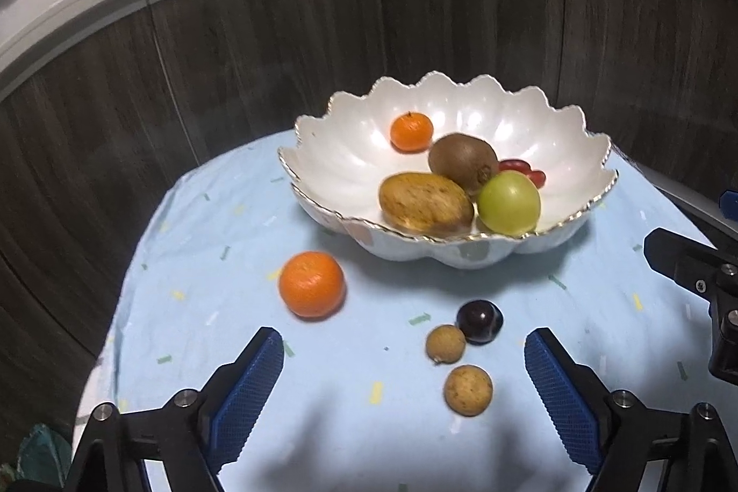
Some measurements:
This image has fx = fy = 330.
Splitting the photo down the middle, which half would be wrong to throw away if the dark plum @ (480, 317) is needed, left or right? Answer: right
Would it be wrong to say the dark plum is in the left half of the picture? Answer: yes
